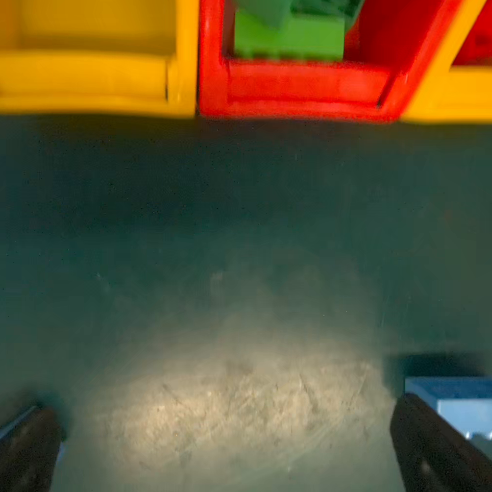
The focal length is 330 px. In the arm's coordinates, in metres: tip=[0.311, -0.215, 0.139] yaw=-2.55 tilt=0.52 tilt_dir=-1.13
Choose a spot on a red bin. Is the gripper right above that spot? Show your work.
Red bin: at (305, 84)
Spot straight below the gripper: (197, 313)
Offset right in the image ≈ 0.055 m
Offset up in the image ≈ 0.123 m
Image right, in the arm's axes = (cos(yaw), sin(yaw)) = (cos(-2.55), sin(-2.55)) = (-0.830, -0.558)
Image up, in the arm's axes = (-sin(yaw), cos(yaw)) = (0.558, -0.830)
Move = offset right × image right + offset up × image up = 0.055 × (-0.830, -0.558) + 0.123 × (0.558, -0.830) = (0.023, -0.133) m
New position = tip + move = (0.311, -0.215) + (0.023, -0.133) = (0.334, -0.348) m
Distance to move = √(0.023² + (-0.133)²) = 0.135 m
Lined up (within 0.02 m)? 0.135 ≥ 0.02, so no
